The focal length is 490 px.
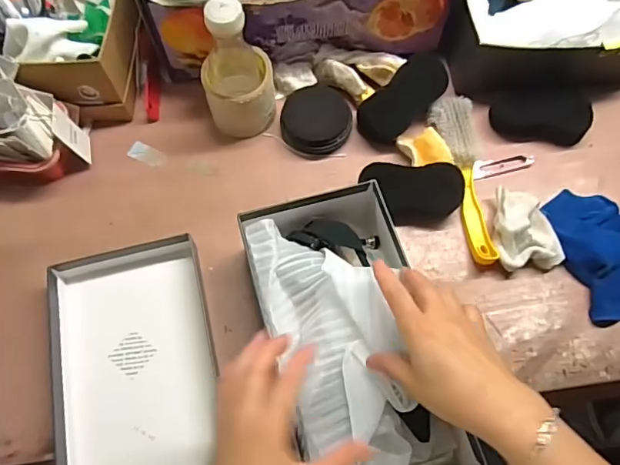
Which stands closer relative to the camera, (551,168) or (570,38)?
(570,38)

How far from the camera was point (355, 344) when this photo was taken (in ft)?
1.476

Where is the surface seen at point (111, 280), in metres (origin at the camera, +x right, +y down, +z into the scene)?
(-0.235, 0.057, 0.574)

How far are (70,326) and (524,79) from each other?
2.060 ft

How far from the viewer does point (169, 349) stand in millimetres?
547

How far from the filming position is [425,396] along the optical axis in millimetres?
373

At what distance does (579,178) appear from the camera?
62.9cm

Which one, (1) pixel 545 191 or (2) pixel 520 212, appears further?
(1) pixel 545 191

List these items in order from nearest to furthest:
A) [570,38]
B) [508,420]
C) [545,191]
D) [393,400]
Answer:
[508,420]
[393,400]
[570,38]
[545,191]

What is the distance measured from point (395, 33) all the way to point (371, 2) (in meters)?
0.074

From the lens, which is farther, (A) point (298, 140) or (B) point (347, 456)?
(A) point (298, 140)

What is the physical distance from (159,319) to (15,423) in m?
0.179

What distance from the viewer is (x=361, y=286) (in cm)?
45.8

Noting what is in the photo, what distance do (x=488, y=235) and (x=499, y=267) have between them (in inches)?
1.62

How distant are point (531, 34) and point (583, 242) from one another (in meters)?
0.259

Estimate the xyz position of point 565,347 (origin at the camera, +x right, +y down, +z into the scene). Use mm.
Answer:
(284, 128, 540)

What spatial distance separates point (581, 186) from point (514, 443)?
0.415m

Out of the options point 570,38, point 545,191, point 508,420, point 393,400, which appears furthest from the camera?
point 545,191

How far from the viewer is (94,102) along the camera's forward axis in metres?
0.629

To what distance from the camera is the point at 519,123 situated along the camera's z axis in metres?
0.646

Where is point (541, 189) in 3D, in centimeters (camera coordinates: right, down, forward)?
(29.9, -5.6, 62.6)

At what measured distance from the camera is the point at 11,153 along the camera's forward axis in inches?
22.48

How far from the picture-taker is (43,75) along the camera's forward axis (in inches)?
22.95
